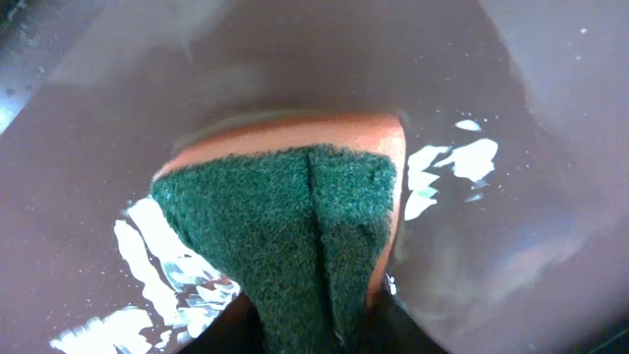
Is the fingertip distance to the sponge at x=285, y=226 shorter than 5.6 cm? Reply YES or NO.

YES

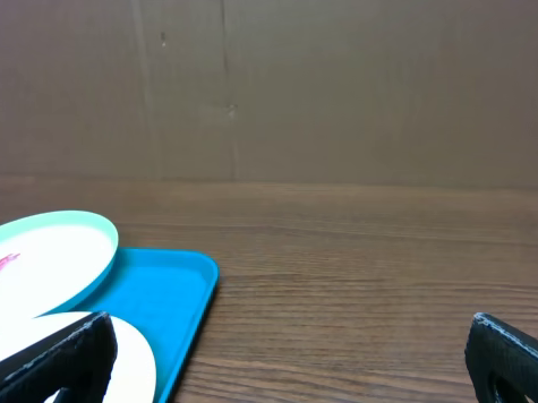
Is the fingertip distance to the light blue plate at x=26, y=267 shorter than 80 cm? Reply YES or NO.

YES

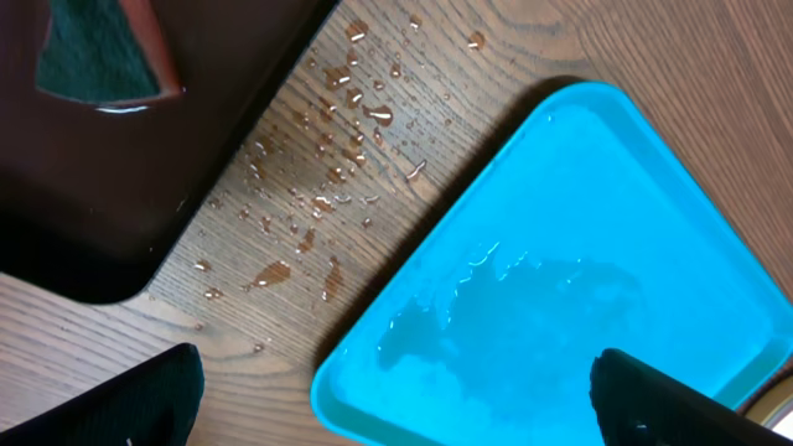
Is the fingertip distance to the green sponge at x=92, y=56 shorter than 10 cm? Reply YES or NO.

NO

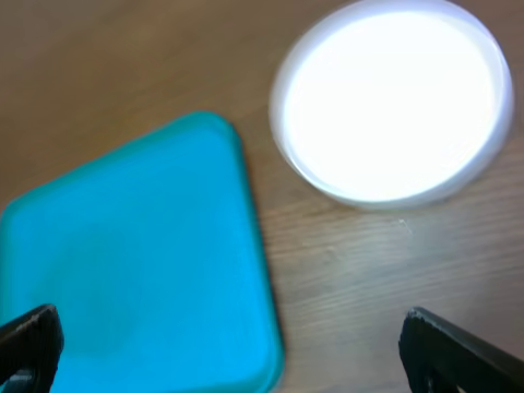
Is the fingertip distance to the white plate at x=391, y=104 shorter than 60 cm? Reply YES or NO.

YES

